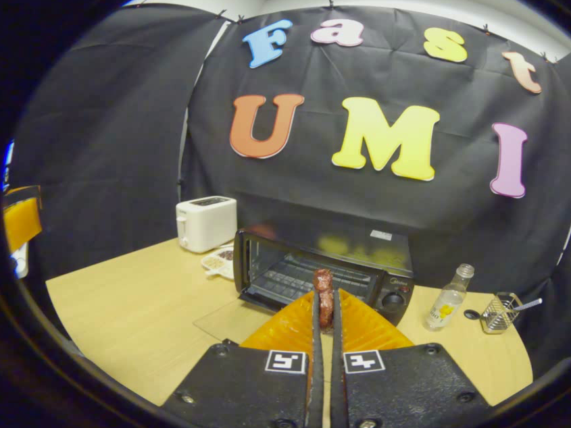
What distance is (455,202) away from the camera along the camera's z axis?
21.84 inches

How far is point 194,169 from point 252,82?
1.627ft

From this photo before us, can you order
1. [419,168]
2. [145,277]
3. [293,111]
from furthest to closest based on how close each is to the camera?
[293,111], [419,168], [145,277]

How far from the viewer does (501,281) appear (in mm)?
487

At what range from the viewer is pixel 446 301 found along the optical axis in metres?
0.330

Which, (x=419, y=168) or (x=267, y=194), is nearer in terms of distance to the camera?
(x=419, y=168)

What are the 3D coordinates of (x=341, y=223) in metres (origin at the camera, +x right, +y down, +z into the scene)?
(0.189, 0.036, 0.719)

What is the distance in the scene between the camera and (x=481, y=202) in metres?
0.507

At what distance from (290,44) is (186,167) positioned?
0.767 meters

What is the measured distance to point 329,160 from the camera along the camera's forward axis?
70.2 cm

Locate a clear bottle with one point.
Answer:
(449, 296)

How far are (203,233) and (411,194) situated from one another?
695 mm

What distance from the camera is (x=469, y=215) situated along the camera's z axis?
1.763ft

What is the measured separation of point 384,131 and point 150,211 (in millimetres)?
1027

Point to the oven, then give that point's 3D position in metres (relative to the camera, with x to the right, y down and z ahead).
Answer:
(321, 260), at (0.061, 0.092, 0.360)

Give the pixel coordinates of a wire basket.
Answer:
[497,312]

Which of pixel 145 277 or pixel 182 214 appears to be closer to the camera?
pixel 145 277

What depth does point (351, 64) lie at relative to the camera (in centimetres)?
60.2

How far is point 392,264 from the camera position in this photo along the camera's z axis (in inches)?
13.27

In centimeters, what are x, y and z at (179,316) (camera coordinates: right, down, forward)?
(-24.5, 25.4, 38.9)
